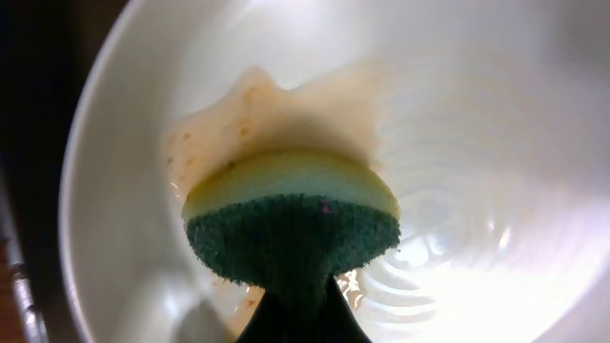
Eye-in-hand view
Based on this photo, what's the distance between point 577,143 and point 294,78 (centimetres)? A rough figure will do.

About 9cm.

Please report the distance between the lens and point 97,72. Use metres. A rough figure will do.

About 0.07m.

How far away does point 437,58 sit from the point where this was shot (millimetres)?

About 81mm.

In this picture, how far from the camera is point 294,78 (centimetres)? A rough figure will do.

About 8cm.

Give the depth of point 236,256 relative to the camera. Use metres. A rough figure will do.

About 0.08m.

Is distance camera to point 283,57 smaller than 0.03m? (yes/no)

No.

